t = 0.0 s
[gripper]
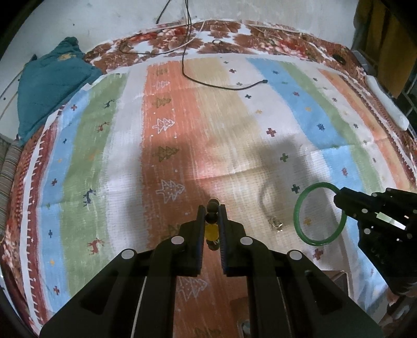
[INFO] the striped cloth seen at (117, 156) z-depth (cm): 24.3
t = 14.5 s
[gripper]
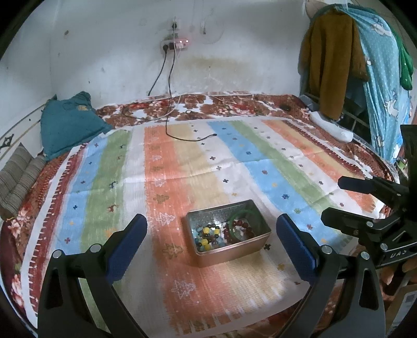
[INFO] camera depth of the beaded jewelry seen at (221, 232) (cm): 32.6
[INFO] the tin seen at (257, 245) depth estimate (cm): 27.5
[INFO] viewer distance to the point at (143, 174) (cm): 45.9
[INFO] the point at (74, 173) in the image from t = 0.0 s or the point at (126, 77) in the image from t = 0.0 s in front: point at (74, 173) in the image from t = 0.0 s
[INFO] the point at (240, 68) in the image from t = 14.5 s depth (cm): 102.1
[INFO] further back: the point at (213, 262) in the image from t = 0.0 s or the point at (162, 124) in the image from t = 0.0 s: point at (162, 124) in the image from t = 0.0 s
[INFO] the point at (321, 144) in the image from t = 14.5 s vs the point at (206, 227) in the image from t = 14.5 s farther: point at (321, 144) in the image from t = 14.5 s
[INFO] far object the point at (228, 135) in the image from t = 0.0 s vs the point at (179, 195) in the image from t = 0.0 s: point at (228, 135) in the image from t = 0.0 s
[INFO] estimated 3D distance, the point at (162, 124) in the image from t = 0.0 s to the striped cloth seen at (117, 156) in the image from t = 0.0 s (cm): 10.2
